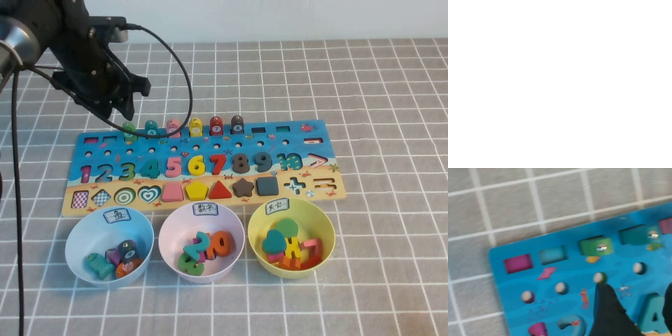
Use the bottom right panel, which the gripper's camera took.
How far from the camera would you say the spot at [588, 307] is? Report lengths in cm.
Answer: 20.1
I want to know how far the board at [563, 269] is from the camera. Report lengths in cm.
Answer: 19.7
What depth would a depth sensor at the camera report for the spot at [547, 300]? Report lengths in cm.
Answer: 19.8
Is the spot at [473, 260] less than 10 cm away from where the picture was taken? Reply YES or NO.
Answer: NO.
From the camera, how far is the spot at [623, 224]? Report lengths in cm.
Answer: 19.6
